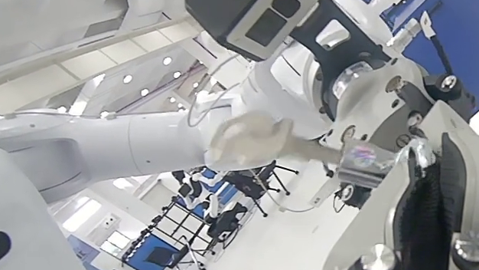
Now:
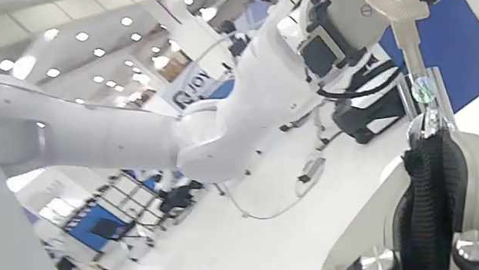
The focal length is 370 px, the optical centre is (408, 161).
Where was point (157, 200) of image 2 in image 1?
[205, 226]
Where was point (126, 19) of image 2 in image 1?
[167, 59]
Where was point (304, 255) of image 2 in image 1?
hidden
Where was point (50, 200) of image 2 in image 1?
[110, 234]
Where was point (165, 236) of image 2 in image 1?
[215, 260]
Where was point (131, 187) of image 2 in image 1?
[182, 216]
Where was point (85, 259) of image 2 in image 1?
out of view
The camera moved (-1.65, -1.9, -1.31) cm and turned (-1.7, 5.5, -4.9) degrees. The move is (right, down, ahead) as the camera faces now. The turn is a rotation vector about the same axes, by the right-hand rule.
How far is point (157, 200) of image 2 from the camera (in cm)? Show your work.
Same point in image 1: (205, 226)
Lens distortion: too large to triangulate
Depth ≈ 491.9 cm
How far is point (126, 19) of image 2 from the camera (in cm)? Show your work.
Same point in image 1: (167, 59)
Lens distortion: too large to triangulate
Depth ≈ 579.3 cm
